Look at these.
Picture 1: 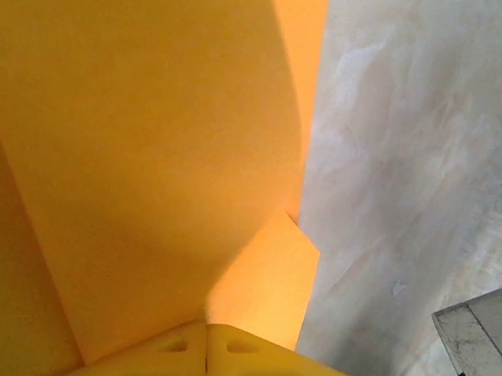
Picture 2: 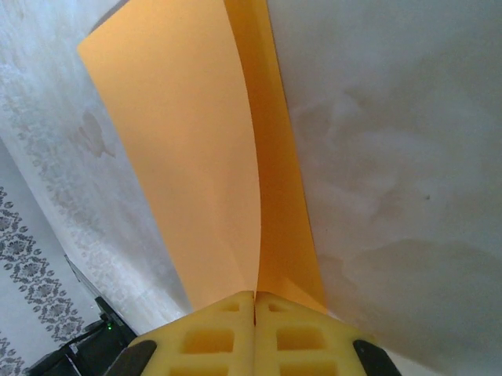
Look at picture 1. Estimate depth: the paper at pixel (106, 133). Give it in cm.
5.9 centimeters.
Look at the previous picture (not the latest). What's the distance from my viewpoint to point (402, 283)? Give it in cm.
18.2 centimeters.
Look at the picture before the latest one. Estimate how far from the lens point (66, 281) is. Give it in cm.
6.3 centimeters.
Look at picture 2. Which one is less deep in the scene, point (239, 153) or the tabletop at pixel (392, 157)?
The tabletop at pixel (392, 157).
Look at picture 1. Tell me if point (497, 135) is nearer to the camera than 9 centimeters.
No.
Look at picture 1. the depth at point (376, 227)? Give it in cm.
14.6 centimeters.
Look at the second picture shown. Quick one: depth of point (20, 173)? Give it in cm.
62.8 centimeters.
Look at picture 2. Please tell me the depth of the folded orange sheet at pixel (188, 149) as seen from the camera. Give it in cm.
10.8 centimeters.
